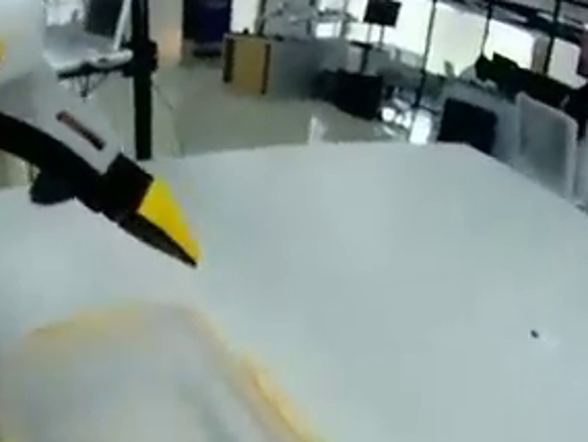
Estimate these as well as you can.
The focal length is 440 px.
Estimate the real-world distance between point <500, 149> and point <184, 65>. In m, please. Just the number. 3.96
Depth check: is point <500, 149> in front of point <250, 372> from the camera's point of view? Nope
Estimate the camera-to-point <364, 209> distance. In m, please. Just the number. 0.55
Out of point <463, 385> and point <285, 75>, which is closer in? point <463, 385>
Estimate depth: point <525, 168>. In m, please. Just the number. 1.99
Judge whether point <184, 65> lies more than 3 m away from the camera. Yep
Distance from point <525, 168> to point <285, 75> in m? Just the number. 3.32
